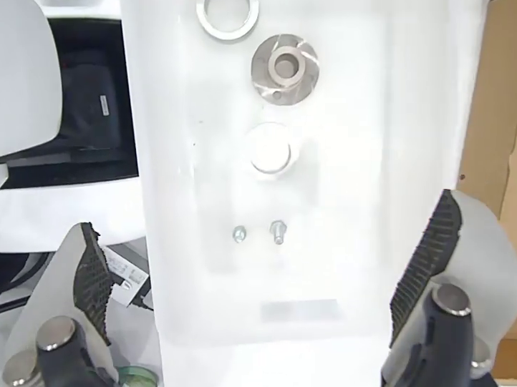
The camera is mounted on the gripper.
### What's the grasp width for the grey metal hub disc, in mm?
56 mm

